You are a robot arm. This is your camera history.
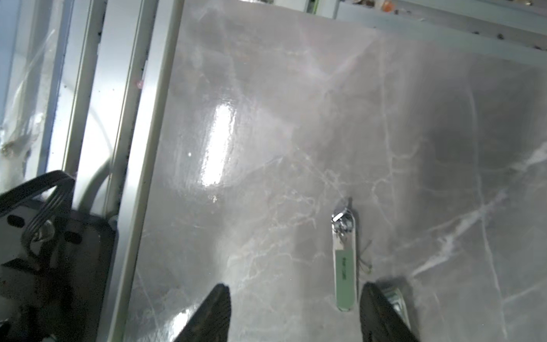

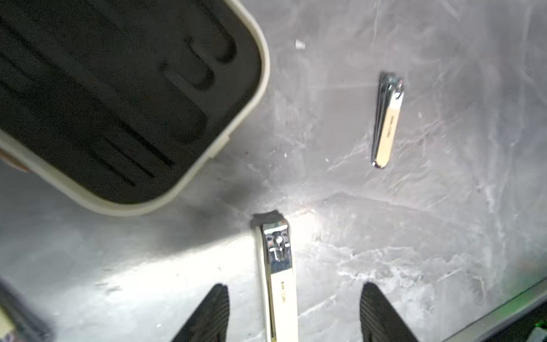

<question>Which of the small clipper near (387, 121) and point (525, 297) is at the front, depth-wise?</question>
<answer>It looks like the small clipper near (387, 121) is nearer.</answer>
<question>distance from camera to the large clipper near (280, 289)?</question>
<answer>Depth: 0.154 m.</answer>
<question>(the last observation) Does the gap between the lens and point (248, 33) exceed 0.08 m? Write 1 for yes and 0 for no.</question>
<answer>1</answer>
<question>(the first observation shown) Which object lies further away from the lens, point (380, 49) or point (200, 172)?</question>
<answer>Point (200, 172) is the farther one.</answer>
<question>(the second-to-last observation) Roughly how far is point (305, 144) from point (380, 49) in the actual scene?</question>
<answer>I get 0.065 m.</answer>
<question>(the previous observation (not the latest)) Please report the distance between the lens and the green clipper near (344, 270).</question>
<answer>Estimated at 0.153 m.</answer>
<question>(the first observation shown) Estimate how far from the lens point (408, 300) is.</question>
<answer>Point (408, 300) sits about 0.150 m away.</answer>
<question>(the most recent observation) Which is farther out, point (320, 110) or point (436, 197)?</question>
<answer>Point (436, 197) is further away.</answer>
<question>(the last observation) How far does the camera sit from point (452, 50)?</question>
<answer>Looks like 0.173 m.</answer>
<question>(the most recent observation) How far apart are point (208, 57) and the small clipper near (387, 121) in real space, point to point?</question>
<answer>Approximately 0.114 m.</answer>
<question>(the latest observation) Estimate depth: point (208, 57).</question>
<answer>Somewhere near 0.122 m.</answer>
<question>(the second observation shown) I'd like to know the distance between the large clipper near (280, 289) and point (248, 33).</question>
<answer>My estimate is 0.131 m.</answer>
